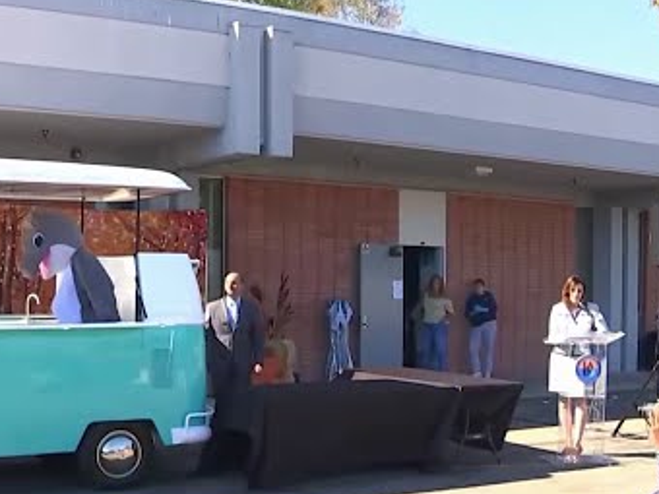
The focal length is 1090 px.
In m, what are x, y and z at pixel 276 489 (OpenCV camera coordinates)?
(-0.43, 1.95, 8.66)

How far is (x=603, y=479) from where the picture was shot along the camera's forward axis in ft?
31.7

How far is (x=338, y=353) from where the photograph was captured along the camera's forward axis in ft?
53.6

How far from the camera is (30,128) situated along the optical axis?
13119mm

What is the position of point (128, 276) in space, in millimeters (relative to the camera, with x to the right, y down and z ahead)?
(-1683, 241, 9072)

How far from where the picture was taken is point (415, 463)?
962 centimetres

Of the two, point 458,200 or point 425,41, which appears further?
point 458,200

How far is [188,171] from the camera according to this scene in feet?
48.2

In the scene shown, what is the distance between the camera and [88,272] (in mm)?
8756

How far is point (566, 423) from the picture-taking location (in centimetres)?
1048

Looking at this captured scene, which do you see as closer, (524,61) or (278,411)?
(278,411)

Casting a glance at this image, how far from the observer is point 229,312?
10.6 meters

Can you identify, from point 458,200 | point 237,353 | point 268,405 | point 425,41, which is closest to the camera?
point 268,405

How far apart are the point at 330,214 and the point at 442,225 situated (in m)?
2.38

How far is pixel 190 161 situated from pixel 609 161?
6998 mm

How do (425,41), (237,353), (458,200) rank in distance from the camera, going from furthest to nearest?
1. (458,200)
2. (425,41)
3. (237,353)

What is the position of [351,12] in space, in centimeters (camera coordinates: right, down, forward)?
(83, -908, 4339)

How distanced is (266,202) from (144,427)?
7677 millimetres

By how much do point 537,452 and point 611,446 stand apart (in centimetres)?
108

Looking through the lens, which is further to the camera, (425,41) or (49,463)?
(425,41)

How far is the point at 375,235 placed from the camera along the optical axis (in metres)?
17.4

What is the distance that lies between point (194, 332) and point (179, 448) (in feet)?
7.03

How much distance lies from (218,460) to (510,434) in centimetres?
423
